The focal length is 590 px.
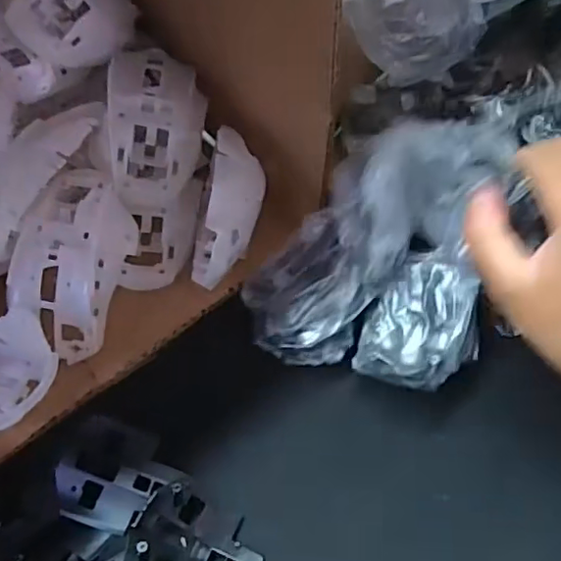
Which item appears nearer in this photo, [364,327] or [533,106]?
[364,327]

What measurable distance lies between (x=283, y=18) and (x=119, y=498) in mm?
284

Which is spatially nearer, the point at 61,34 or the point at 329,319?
the point at 329,319

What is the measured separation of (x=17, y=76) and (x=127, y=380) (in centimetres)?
19.7

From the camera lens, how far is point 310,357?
333 millimetres

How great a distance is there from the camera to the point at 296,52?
1.179 feet

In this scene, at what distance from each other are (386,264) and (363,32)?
0.115 meters

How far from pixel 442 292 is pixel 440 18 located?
0.455ft

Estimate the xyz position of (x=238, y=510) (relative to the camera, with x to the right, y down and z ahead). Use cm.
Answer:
(-2.2, 12.1, 30.4)

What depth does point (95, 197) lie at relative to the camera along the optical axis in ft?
1.112

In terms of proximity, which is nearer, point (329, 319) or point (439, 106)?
point (329, 319)

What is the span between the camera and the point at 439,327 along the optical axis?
31.6 centimetres

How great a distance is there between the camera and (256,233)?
1.292ft

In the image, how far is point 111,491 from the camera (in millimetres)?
290

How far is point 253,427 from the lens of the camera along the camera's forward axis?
0.333 metres

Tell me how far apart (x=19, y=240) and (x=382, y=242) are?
0.201 meters

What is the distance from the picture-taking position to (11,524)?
11.42 inches

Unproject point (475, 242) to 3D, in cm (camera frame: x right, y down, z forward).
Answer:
(9.2, -1.8, 28.2)

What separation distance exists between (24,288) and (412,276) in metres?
0.219

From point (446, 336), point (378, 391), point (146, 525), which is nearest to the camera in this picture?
point (146, 525)

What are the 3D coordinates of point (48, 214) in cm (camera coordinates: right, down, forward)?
(-13.3, -3.8, 33.6)

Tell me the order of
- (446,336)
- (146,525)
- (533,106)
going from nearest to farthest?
(146,525) < (446,336) < (533,106)

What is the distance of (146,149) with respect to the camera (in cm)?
36.5
